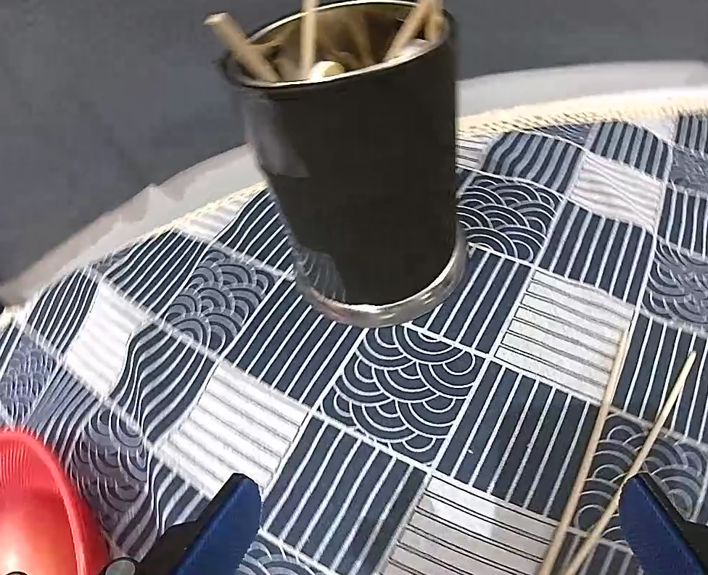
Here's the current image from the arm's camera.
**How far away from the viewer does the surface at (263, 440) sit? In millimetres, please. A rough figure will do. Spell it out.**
Two hundred forty-eight millimetres.

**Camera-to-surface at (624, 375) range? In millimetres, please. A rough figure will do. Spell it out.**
Two hundred twenty-eight millimetres.

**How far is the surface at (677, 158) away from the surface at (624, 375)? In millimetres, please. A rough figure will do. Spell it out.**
Two hundred forty-one millimetres.

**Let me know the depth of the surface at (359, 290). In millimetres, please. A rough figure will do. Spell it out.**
Two hundred sixty millimetres.

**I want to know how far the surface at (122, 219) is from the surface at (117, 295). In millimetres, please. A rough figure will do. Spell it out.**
One hundred twenty-four millimetres.

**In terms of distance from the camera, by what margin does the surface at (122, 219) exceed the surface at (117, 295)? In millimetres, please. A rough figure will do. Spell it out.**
Eighty-six millimetres.

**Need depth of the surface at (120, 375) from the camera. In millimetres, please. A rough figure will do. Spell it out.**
Two hundred ninety-one millimetres.

